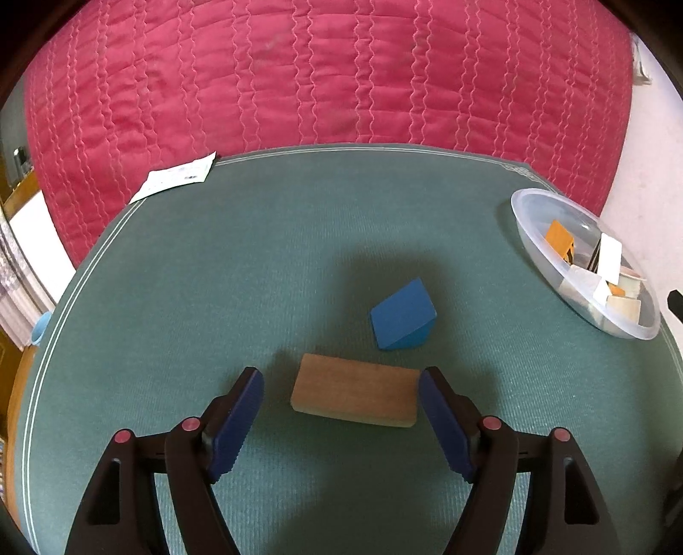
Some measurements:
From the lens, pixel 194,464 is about 5 cm away.
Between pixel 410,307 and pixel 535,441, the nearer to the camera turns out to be pixel 535,441.
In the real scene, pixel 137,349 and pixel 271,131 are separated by 40 cm, point to point.
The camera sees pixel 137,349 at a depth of 14 cm.
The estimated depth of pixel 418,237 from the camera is 22 cm.
